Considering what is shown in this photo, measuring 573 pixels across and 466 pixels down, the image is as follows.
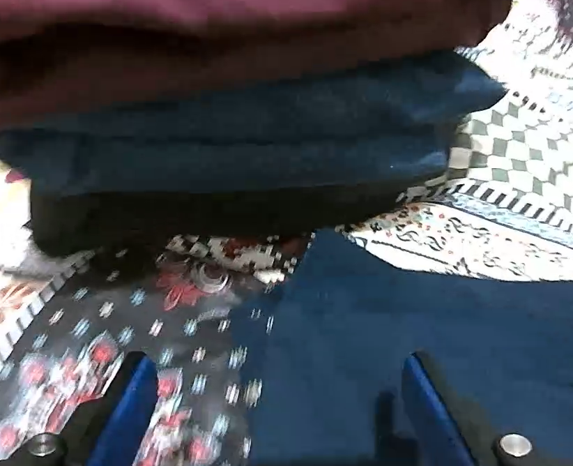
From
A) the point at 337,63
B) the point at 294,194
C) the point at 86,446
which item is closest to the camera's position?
the point at 86,446

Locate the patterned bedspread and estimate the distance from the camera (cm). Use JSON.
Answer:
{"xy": [198, 381], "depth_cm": 19.1}

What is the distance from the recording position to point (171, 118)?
6.20 inches

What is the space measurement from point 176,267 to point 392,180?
122 millimetres

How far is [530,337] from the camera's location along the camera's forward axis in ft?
0.621

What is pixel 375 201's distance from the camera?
0.222 metres

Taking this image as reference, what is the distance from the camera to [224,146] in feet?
0.578

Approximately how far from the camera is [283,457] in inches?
5.71

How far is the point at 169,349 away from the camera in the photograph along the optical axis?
0.198m

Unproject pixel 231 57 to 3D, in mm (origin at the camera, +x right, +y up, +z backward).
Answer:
(-17, 54, -124)

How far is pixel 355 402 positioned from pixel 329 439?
1.9 cm

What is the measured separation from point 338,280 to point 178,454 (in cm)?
11.0

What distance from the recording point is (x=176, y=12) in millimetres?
101

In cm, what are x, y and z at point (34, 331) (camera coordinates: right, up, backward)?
(-12.3, -4.7, -17.8)

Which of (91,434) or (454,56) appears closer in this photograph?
(91,434)

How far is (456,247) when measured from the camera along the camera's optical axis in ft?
0.761

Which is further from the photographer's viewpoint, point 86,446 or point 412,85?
point 412,85

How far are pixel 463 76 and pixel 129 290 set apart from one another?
0.628 ft
